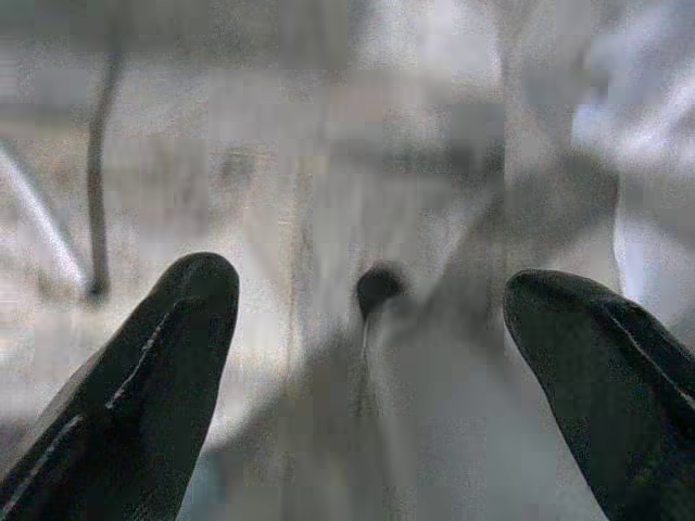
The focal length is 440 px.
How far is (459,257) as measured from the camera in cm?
61.7

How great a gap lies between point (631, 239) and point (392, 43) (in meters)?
0.45

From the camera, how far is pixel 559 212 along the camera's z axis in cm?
61.6

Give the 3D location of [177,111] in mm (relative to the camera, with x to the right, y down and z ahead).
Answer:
(-253, -227, 653)

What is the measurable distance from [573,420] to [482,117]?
62.2 centimetres

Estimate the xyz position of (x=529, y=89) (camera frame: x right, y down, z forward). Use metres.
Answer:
(0.268, -0.253, 0.631)

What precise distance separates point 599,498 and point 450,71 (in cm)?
66.1

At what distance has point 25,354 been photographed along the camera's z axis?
644mm

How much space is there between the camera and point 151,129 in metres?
0.65

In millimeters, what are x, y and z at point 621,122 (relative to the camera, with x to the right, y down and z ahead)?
(397, -203, 619)

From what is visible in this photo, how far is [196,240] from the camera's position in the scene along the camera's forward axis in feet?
2.10

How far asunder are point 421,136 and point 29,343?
65.2cm

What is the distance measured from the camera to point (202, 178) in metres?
0.65

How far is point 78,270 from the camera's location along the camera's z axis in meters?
0.60

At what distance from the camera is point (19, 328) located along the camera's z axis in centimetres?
64.7

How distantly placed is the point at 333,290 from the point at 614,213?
415mm

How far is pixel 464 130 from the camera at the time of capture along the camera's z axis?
63.1cm

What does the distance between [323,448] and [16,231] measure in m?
0.56
